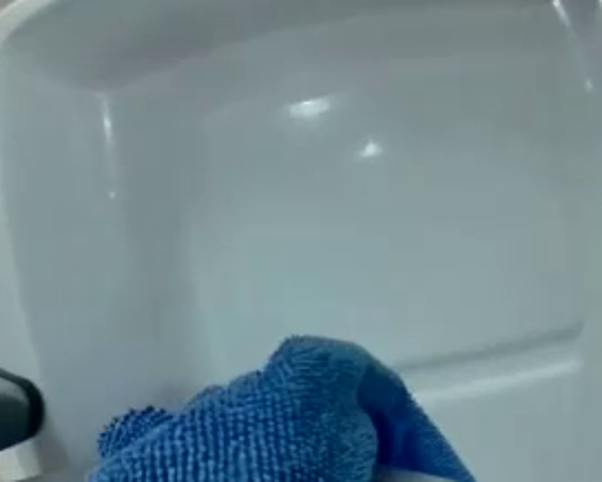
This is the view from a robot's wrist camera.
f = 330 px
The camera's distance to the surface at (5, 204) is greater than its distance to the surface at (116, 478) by 1.6 inches.
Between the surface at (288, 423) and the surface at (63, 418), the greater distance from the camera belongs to the surface at (63, 418).
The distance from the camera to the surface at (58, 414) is 3.6 inches.
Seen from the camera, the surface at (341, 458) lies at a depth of 2.9 inches.
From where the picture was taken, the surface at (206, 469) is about 2.4 inches away.
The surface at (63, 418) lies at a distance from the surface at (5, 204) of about 3.3 inches.
